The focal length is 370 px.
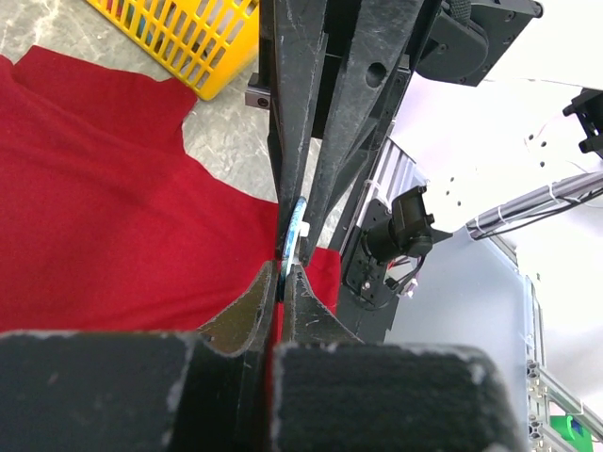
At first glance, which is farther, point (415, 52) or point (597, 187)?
point (597, 187)

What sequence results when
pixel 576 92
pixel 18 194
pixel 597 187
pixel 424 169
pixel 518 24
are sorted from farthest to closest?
pixel 424 169 > pixel 597 187 > pixel 576 92 > pixel 18 194 > pixel 518 24

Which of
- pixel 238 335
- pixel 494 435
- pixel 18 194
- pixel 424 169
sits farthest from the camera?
pixel 424 169

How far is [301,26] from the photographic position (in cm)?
13.3

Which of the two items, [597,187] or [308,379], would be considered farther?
[597,187]

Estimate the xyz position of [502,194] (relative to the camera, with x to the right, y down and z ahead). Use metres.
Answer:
(0.243, -0.041, 0.439)

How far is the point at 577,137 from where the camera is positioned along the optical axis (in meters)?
0.370

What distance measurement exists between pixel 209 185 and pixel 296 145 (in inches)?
14.46

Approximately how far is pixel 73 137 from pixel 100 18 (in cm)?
21.3

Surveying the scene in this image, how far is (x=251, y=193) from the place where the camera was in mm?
533

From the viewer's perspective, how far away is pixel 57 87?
1.382 feet

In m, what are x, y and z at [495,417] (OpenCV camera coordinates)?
(0.016, 0.015, 0.029)

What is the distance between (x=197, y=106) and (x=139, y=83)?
0.082m

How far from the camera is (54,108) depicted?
399mm

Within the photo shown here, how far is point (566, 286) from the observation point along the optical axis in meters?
0.924

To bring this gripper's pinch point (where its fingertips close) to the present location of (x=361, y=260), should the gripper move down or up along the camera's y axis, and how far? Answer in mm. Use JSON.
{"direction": "down", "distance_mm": 34}

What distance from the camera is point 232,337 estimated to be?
0.076 metres

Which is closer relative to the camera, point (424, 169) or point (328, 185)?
point (328, 185)

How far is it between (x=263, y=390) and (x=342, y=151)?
0.102 meters

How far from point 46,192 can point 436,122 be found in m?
0.676

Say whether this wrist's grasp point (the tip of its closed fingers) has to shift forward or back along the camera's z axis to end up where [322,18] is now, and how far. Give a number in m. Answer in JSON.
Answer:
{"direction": "back", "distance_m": 0.018}

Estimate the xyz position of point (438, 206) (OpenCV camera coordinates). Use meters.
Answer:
(0.186, -0.029, 0.495)

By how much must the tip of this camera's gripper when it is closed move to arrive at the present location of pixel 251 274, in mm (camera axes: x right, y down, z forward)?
(-57, 42, 326)

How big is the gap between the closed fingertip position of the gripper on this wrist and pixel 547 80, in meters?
0.266

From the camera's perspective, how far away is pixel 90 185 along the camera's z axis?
1.323 feet

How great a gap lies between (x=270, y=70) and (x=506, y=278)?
87.3 centimetres

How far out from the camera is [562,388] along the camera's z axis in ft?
2.436
